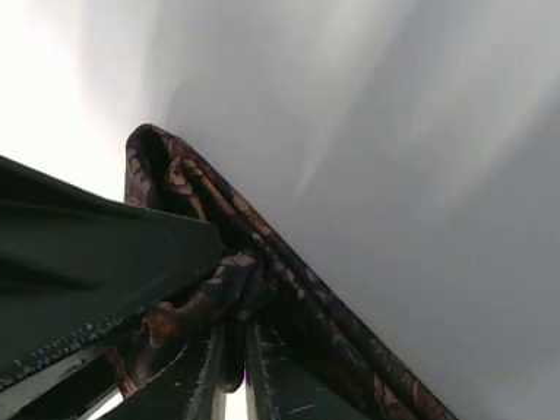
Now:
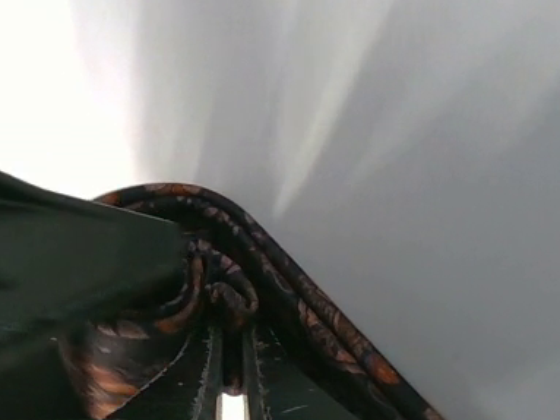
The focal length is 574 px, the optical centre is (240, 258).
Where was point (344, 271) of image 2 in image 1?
[418, 334]
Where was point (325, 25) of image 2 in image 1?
[422, 78]
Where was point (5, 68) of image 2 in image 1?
[23, 81]
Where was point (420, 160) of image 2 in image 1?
[526, 231]
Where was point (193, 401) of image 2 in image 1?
on the gripper
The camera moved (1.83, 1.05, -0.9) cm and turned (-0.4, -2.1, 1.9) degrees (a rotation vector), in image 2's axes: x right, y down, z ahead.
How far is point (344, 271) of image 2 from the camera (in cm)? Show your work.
Same point in image 1: (418, 334)
Lens distortion: small
With the camera's turn undone = (418, 334) rotated by (0.4, 2.1, -1.9) degrees = (444, 324)
Shift in x = 444 − 344 = 100 px
Pixels from centre = 444 − 240 = 204 px
Depth = (focal length × move right − pixels from centre × move ahead) / shift = (574 × 1.83 − 204 × (-0.9)) / 100 = (1050.42 − (-183.6)) / 100 = 1234.02 / 100 = 12.3 cm
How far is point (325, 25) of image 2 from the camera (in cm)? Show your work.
Same point in image 1: (422, 78)
Lens distortion: small
With the camera's turn undone = (422, 78) rotated by (0.4, 2.1, -1.9) degrees = (440, 65)
Shift in x = 440 − 325 = 115 px
Pixels from centre = 440 − 240 = 200 px
Depth = (focal length × move right − pixels from centre × move ahead) / shift = (574 × 1.83 − 200 × (-0.9)) / 115 = (1050.42 − (-180)) / 115 = 1230.42 / 115 = 10.7 cm
